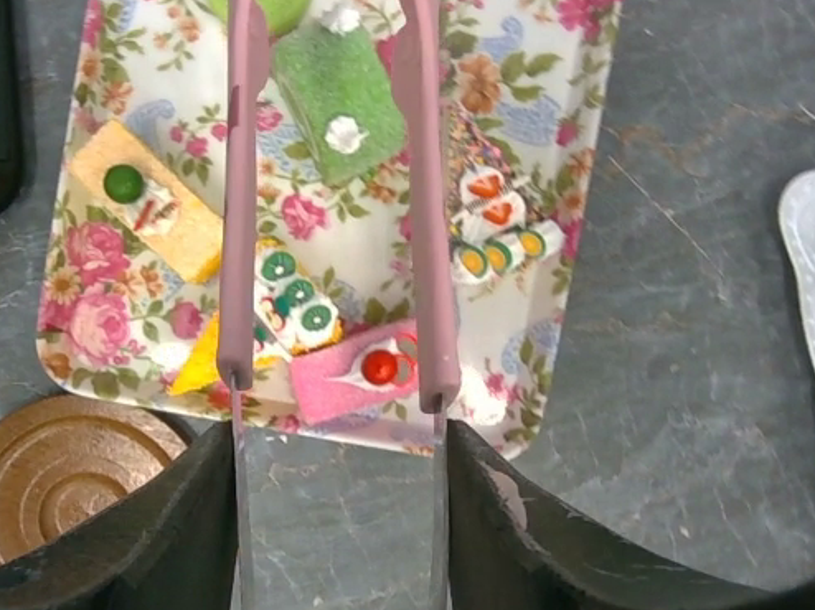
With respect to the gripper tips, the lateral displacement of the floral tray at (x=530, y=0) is 0.081 metres right.
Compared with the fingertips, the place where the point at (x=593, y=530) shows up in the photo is lower.
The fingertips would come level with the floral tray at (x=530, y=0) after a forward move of 0.226 metres.
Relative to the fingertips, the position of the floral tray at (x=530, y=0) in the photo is higher.
